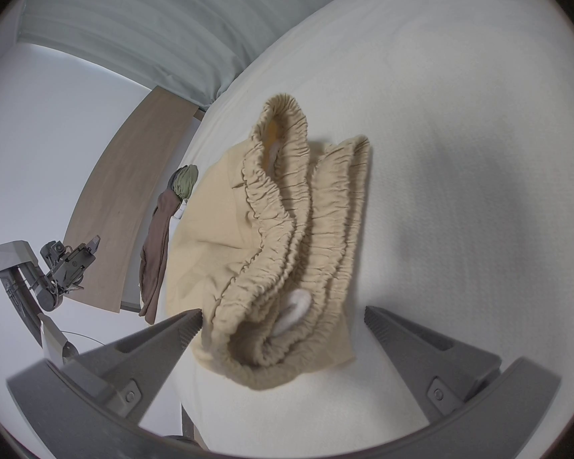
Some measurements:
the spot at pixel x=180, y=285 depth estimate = 4.8 inches
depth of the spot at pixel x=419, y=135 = 3.1 inches
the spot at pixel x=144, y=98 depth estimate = 31.5 inches
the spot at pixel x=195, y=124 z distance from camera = 42.1 inches
